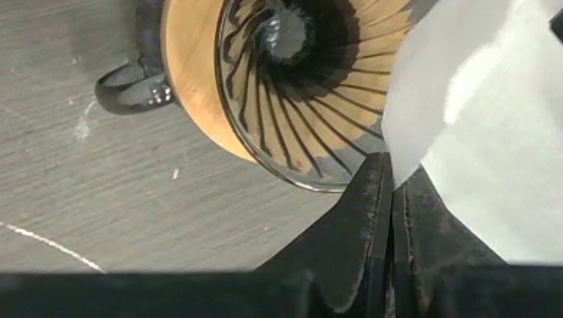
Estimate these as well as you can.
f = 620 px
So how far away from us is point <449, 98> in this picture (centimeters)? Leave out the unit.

15.2

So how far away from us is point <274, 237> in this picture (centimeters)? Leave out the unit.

42.7

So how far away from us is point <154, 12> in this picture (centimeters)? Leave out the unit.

32.6

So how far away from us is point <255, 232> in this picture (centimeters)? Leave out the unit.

42.1

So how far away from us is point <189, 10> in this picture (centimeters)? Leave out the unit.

26.4

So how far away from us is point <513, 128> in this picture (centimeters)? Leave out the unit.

16.2

